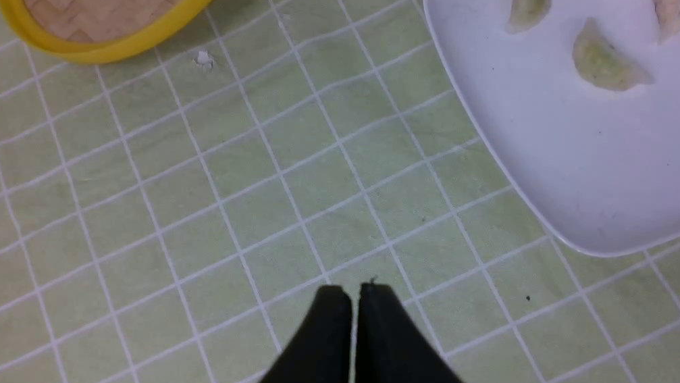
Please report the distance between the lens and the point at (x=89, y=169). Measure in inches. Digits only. 17.9
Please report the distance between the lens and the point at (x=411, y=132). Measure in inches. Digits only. 16.7
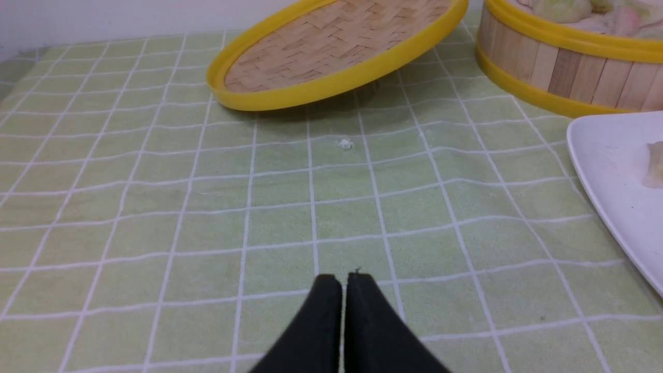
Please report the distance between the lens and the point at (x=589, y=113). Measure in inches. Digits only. 15.6
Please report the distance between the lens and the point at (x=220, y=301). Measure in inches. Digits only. 11.3
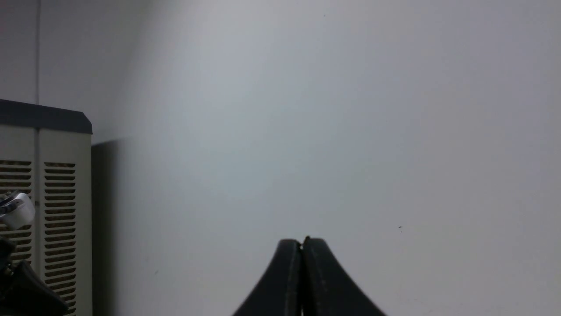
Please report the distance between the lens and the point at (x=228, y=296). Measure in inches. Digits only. 34.8
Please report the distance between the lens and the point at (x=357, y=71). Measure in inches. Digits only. 27.2
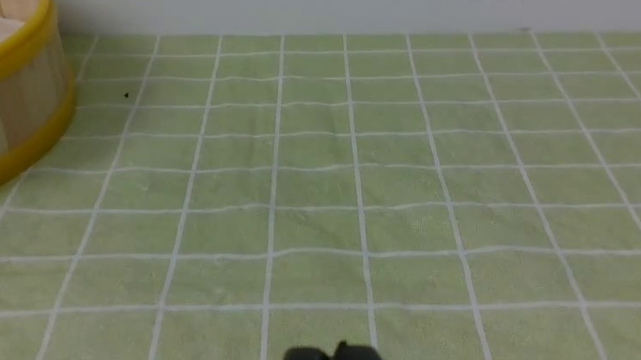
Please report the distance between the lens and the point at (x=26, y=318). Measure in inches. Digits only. 13.8
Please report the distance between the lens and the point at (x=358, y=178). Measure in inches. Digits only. 17.4
